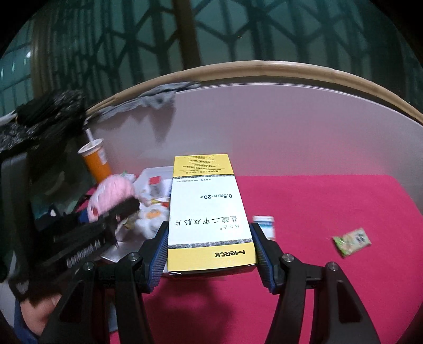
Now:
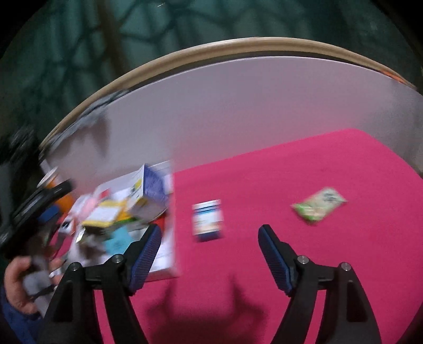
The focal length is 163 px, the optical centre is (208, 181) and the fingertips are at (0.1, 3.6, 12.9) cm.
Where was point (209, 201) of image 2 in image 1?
[266, 216]
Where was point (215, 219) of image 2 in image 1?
[269, 235]
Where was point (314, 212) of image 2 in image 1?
[348, 248]
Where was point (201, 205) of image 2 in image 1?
[258, 218]
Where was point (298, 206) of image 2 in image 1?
[337, 239]
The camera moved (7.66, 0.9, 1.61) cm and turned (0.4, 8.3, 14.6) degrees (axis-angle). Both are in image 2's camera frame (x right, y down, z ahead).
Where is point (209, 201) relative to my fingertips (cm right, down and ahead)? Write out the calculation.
Same point in image 1: (266, 216)
Lens distortion: too large to triangulate
Depth by eye ≈ 28.6 cm
Right of the camera = (x - centre x) · depth / focal length = (209 - 208) · 28.6 / 163 = 0.2 cm
Down from the camera = (y - centre y) · depth / focal length = (201 - 181) · 28.6 / 163 = 3.5 cm
Offset = (right, down, depth) - fingertips = (0.2, 3.5, 28.6) - (0.1, 3.6, 12.9) = (0.1, -0.1, 15.7) cm
Between the fingers? no
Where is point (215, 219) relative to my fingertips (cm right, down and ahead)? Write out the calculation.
Same point in image 1: (269, 235)
Lens distortion: too large to triangulate
Depth by eye ≈ 25.2 cm
Right of the camera = (x - centre x) · depth / focal length = (215 - 208) · 25.2 / 163 = 1.1 cm
Down from the camera = (y - centre y) · depth / focal length = (219 - 181) · 25.2 / 163 = 5.9 cm
Offset = (right, down, depth) - fingertips = (1.1, 5.9, 25.2) - (0.1, 3.6, 12.9) = (1.0, 2.3, 12.3) cm
Between the fingers? no
